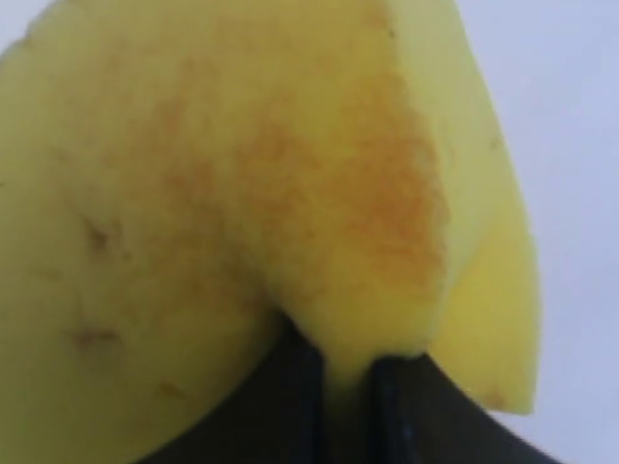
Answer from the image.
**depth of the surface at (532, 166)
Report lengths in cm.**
18.6

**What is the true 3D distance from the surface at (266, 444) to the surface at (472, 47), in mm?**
152

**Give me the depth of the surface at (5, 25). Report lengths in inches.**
9.1

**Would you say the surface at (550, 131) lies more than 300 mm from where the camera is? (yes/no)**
No

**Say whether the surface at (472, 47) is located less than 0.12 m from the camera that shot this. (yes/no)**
No

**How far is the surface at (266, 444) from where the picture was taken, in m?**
0.070

